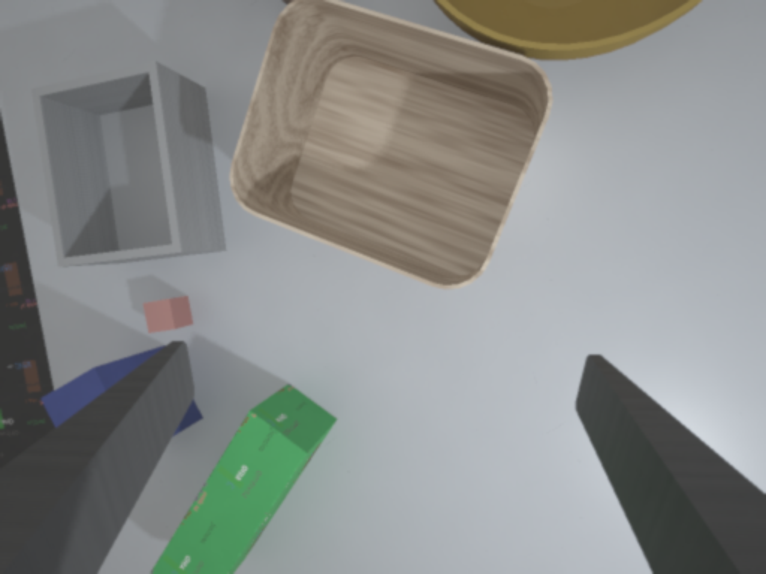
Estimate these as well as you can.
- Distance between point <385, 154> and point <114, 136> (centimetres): 21.9
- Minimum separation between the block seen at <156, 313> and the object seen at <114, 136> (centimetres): 3.1
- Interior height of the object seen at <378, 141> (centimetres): 8.2
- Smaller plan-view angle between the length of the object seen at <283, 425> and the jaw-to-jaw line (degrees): 59
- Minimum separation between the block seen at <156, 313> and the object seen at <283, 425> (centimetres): 9.1
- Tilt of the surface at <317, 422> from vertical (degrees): 0
